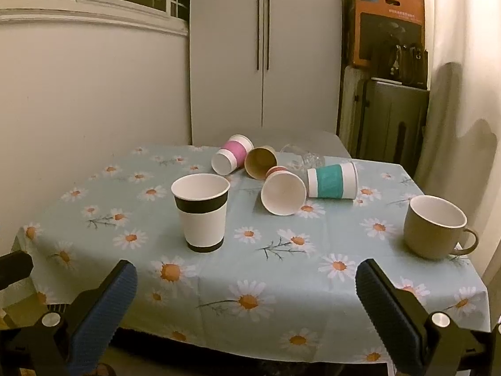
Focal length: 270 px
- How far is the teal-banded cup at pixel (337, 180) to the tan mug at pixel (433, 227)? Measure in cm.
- The distance is about 20 cm.
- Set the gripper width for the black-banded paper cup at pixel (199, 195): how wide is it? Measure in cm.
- Around 6 cm, I'd say.
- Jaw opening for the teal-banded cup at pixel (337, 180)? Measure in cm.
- Roughly 6 cm.
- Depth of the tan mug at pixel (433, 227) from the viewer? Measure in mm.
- I'd estimate 301 mm.
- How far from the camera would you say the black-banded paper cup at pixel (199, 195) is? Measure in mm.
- Depth: 345 mm.
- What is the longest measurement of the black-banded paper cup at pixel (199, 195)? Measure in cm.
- Estimated 11 cm.
